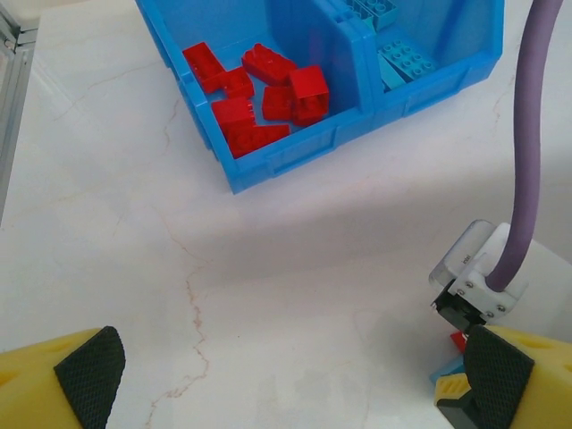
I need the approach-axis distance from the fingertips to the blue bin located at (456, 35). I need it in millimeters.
Approximately 357 millimetres.
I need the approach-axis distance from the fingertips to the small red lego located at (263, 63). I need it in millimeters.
Approximately 377 millimetres.
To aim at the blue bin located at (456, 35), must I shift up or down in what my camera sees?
Up, toward the blue bin located at (456, 35).
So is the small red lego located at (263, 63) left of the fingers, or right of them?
Left, judging by the image.
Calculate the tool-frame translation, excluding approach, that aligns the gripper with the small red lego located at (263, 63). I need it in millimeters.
It's 32 millimetres to the left and 54 millimetres up.
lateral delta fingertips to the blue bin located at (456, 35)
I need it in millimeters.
It's 180 millimetres to the right.
